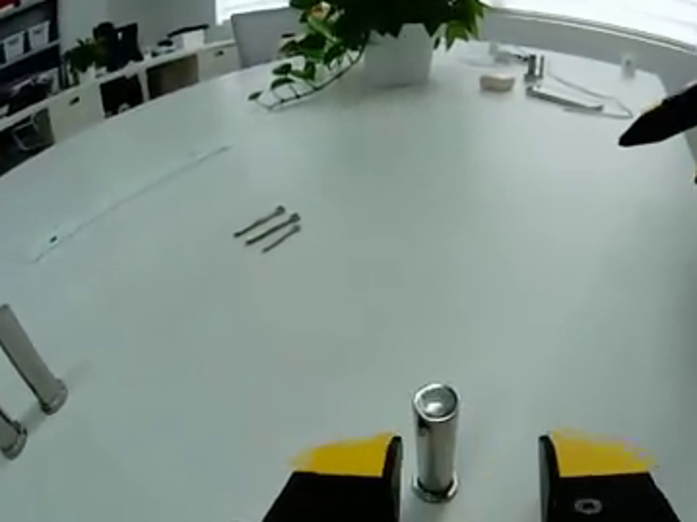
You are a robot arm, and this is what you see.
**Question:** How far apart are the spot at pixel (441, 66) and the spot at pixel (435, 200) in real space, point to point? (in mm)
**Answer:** 796

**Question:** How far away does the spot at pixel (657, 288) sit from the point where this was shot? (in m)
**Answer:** 0.226

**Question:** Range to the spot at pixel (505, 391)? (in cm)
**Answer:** 18.4

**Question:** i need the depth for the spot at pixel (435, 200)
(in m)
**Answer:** 0.351

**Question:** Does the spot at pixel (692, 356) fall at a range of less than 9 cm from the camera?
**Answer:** No.

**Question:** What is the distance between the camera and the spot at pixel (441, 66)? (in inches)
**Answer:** 38.7

